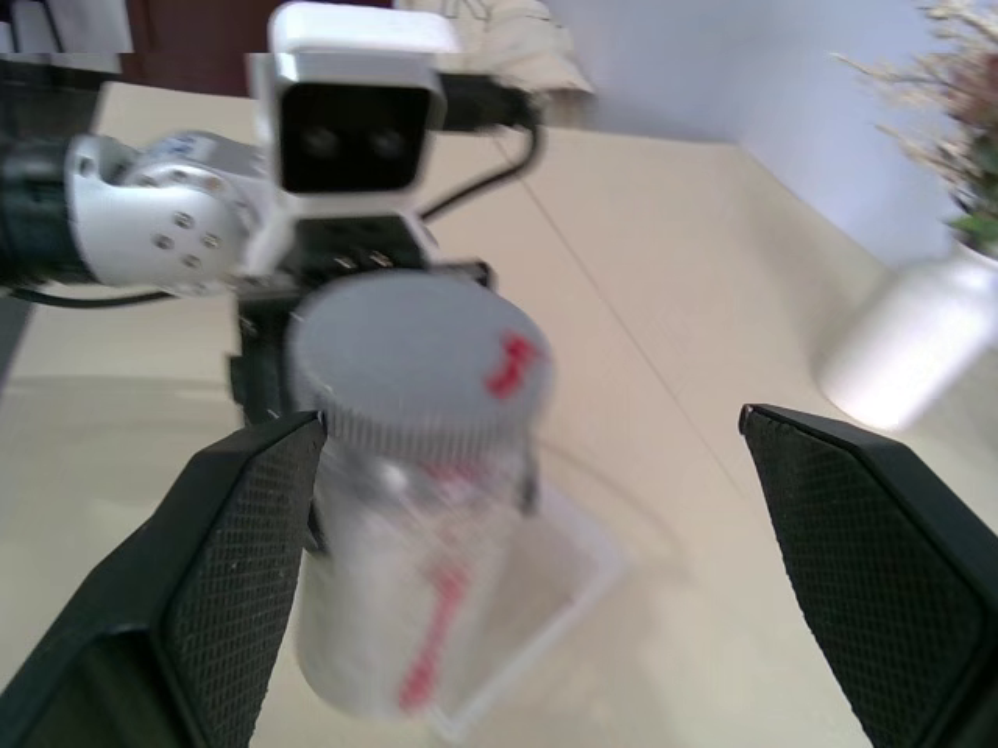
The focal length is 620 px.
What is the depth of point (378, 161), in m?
0.171
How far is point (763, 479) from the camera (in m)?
0.097
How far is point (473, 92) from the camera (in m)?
0.173
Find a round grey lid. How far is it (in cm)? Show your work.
Pixel: (424, 370)
Edges: (290, 366), (549, 366)
Size in pixels = 549 − 290 = 259 px
Physical size ≈ 4.8 cm
Distance = focal length × physical size / size in pixels = 620 × 4.8 / 259 = 11.5 cm
